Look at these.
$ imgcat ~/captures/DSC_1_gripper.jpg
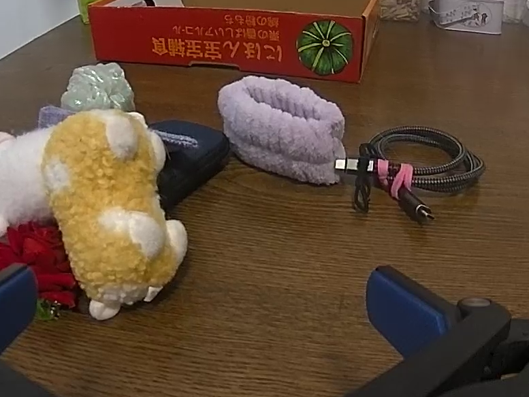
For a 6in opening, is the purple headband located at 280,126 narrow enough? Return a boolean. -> true
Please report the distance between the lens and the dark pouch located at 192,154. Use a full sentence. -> The dark pouch located at 192,154 appears at a camera distance of 13.7in.
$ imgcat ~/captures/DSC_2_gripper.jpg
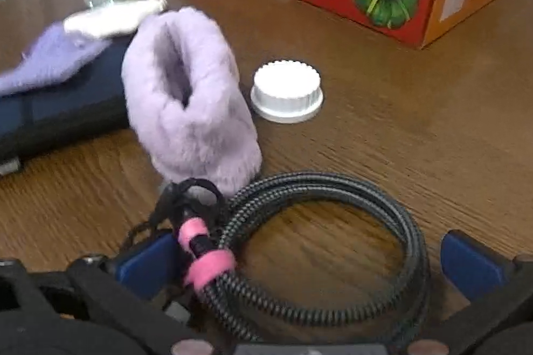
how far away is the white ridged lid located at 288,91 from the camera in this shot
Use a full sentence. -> The distance between the lens and the white ridged lid located at 288,91 is 8.4in.
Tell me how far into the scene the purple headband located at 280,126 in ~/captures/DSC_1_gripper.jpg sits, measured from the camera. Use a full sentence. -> The purple headband located at 280,126 in ~/captures/DSC_1_gripper.jpg lies at roughly 12.9in from the camera.
